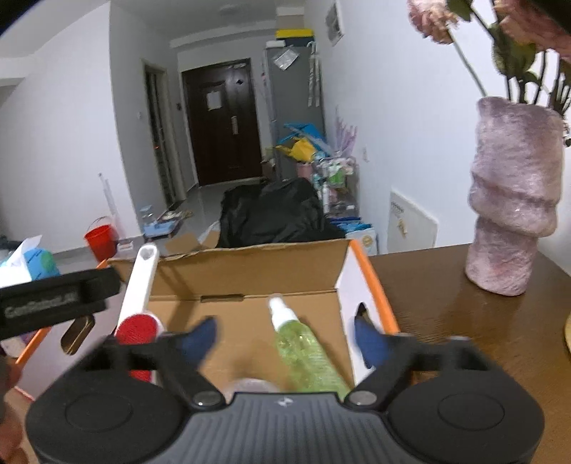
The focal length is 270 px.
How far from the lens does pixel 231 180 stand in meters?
4.347

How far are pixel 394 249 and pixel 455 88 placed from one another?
82.4cm

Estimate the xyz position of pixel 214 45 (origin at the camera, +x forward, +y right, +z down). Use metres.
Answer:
(3.148, -1.163, -3.420)

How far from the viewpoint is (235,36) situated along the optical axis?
10.031 feet

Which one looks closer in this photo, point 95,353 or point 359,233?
point 95,353

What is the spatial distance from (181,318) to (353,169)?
64.11 inches

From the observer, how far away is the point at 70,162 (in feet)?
6.208

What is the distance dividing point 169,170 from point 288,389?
12.478ft

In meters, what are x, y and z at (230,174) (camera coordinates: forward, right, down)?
(4.308, -0.949, -1.425)

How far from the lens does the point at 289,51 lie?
2.059 meters

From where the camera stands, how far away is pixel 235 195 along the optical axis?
1.272 m

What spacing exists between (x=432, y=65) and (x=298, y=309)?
2.983 ft

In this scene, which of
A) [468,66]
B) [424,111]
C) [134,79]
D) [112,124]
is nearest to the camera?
[468,66]

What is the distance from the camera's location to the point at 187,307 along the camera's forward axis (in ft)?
1.044

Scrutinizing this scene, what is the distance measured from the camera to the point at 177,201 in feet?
11.634

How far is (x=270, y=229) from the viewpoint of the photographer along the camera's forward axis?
1.297m

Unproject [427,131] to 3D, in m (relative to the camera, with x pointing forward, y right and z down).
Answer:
(0.788, 0.513, -0.460)

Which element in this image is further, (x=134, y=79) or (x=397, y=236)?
(x=134, y=79)

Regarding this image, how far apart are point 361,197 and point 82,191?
8.588 feet

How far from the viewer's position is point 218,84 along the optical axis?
353.6 centimetres

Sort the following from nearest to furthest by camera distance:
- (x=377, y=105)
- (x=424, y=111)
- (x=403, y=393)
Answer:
(x=403, y=393) < (x=424, y=111) < (x=377, y=105)

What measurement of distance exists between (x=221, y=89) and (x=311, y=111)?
215.3 cm
